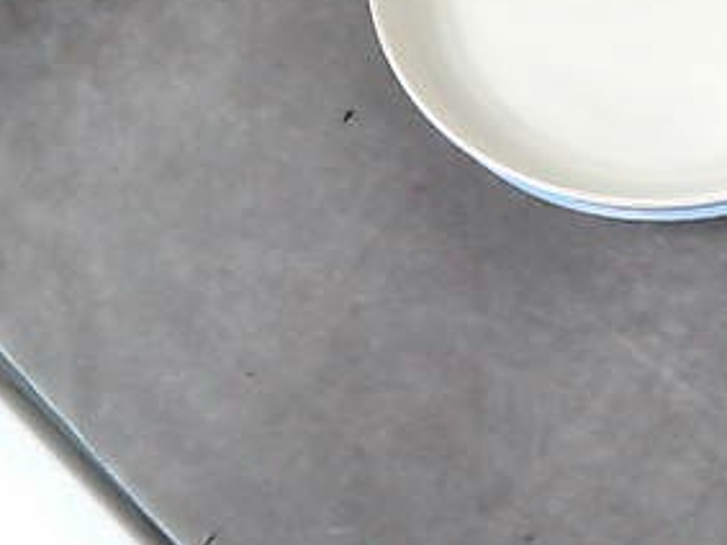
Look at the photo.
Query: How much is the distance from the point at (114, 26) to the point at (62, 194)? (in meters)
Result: 0.073 m
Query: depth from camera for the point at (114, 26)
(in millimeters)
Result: 485 mm
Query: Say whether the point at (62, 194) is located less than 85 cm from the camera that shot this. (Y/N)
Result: Y
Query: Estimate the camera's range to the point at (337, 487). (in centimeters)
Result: 37.4 cm
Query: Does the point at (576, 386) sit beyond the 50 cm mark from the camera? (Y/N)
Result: N
